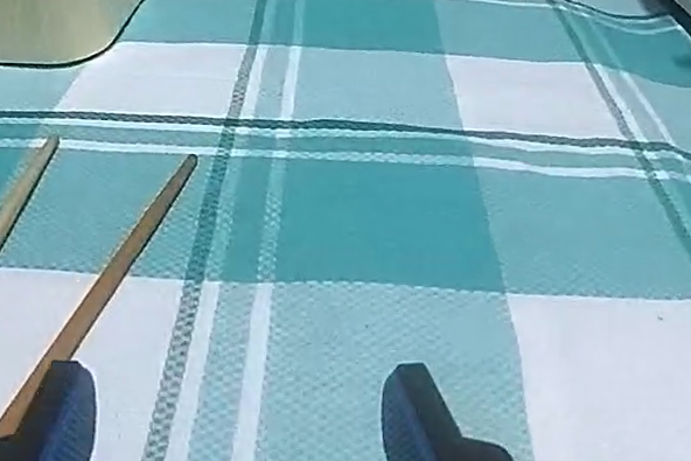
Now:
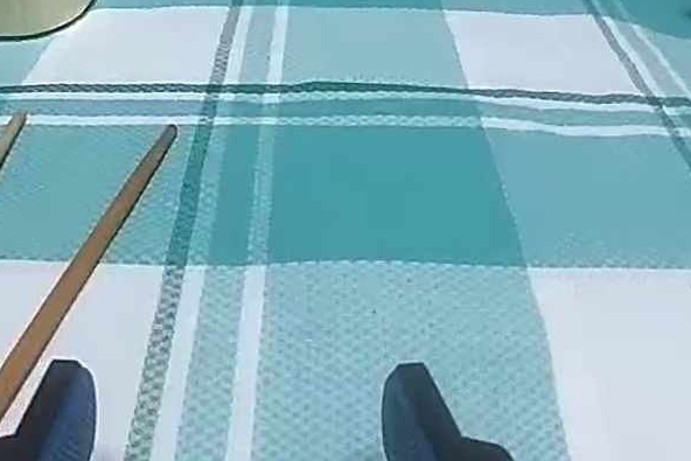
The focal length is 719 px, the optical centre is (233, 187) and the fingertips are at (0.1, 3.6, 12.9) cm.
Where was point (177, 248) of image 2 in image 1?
[195, 265]
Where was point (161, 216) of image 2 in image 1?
[182, 237]
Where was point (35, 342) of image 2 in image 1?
[68, 343]
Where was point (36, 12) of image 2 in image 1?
[66, 42]
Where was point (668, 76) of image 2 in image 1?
[651, 122]
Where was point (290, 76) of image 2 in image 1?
[300, 113]
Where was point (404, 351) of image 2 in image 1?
[394, 360]
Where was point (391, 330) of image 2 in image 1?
[380, 343]
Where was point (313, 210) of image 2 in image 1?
[317, 236]
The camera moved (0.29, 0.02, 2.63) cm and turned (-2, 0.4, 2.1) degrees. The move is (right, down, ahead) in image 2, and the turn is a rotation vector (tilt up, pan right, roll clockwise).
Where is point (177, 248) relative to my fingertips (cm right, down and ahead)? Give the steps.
Same point in image 1: (195, 265)
Lens distortion: small
Without the rotation = (195, 265) rotated by (2, -0.4, -2.1) degrees = (193, 241)
Shift in x = 193 - 177 = 16 px
Pixels from centre = 193 - 233 = -40 px
Depth = (focal length × move right - pixels from centre × move ahead) / shift = (719 × 0.29 - (-40) × 2.63) / 16 = (208.51 - (-105.2)) / 16 = 313.71 / 16 = 19.6 cm
Right of the camera = (x - centre x) × depth / focal length = (177 - 233) × 19.6 / 719 = -1.5 cm
Down from the camera = (y - centre y) × depth / focal length = (248 - 187) × 19.6 / 719 = 1.7 cm
From the fingertips = (right, down, depth) - fingertips = (-1.5, 1.7, 19.6) - (0.1, 3.6, 12.9) = (-1.6, -1.9, 6.7) cm
Between the fingers? no
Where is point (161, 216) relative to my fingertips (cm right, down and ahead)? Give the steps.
Same point in image 1: (182, 237)
Lens distortion: small
Without the rotation = (182, 237) rotated by (2, -0.4, -2.1) degrees = (178, 214)
Shift in x = 178 - 161 = 17 px
Pixels from centre = 178 - 233 = -55 px
Depth = (focal length × move right - pixels from centre × move ahead) / shift = (719 × 0.29 - (-55) × 2.63) / 17 = (208.51 - (-144.65)) / 17 = 353.16 / 17 = 20.8 cm
Right of the camera = (x - centre x) × depth / focal length = (161 - 233) × 20.8 / 719 = -2.1 cm
Down from the camera = (y - centre y) × depth / focal length = (216 - 187) × 20.8 / 719 = 0.8 cm
From the fingertips = (right, down, depth) - fingertips = (-2.1, 0.8, 20.8) - (0.1, 3.6, 12.9) = (-2.2, -2.8, 7.9) cm
Between the fingers? no
